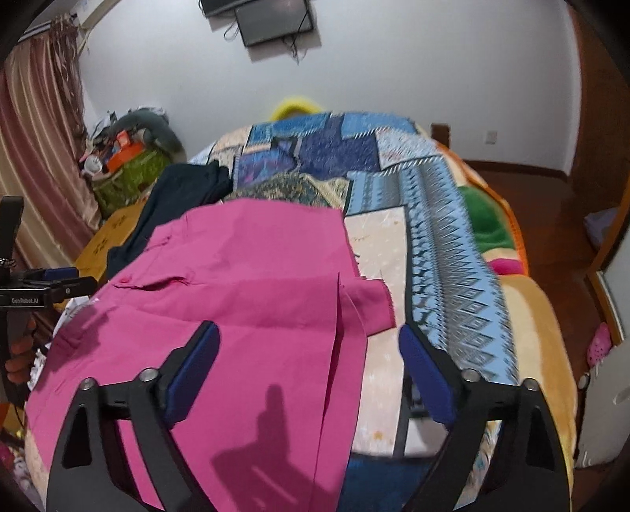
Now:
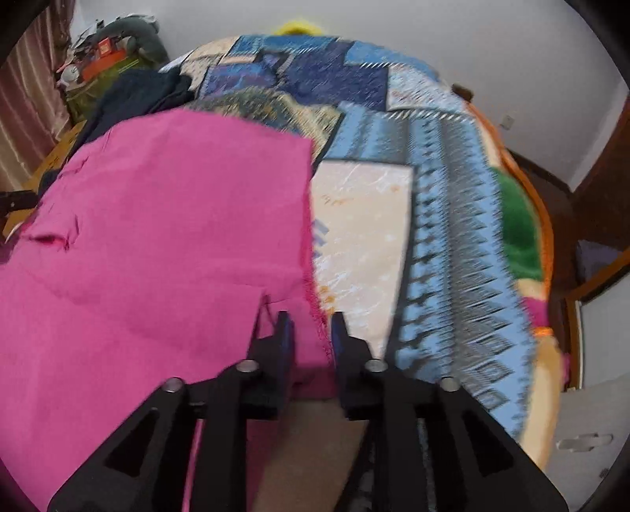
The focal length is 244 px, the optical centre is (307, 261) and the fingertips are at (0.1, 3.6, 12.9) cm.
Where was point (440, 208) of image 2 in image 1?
[426, 227]
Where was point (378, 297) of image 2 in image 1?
[395, 277]
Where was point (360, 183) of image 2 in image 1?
[373, 225]
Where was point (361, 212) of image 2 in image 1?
[377, 241]
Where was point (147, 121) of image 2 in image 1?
[218, 207]
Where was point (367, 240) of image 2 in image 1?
[383, 254]
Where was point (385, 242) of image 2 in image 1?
[394, 253]
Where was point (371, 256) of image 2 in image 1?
[388, 261]
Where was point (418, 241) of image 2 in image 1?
[414, 246]
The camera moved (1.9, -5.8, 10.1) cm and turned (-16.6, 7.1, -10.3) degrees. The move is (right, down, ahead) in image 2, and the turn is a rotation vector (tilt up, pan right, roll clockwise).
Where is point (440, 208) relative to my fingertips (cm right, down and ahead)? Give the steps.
Same point in image 1: (426, 227)
Lens distortion: too large to triangulate
Depth ≈ 17.5 cm
Right of the camera ≈ 10.8 cm
Down from the camera ≈ -4.3 cm
From the fingertips = (right, down, depth) - fingertips = (10.8, -4.3, 17.5) - (0.1, 3.6, 12.9) = (10.7, -7.9, 4.6) cm
Would closing now pinch that exact spot? no
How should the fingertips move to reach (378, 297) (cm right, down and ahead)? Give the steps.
Same point in image 1: (395, 277)
Lens distortion: small
Corrected for the turn = (395, 277) rotated by (16.6, -7.1, 10.3) degrees = (365, 219)
Shift in y = 219 - 297 = -78 px
Pixels from centre = 219 - 261 = -42 px
Depth = (focal length × move down - pixels from centre × move ahead) / shift = (244 × (-5.8) - (-42) × 10.1) / (-78) = (-1415.2 - (-424.2)) / (-78) = -991 / (-78) = 12.7 cm
Right of the camera = (x - centre x) × depth / focal length = (378 - 307) × 12.7 / 244 = 3.7 cm
Down from the camera = (y - centre y) × depth / focal length = (297 - 261) × 12.7 / 244 = 1.9 cm
From the fingertips = (right, down, depth) - fingertips = (3.7, 1.9, 12.7) - (0.1, 3.6, 12.9) = (3.6, -1.7, -0.2) cm
Would closing now pinch that exact spot? maybe
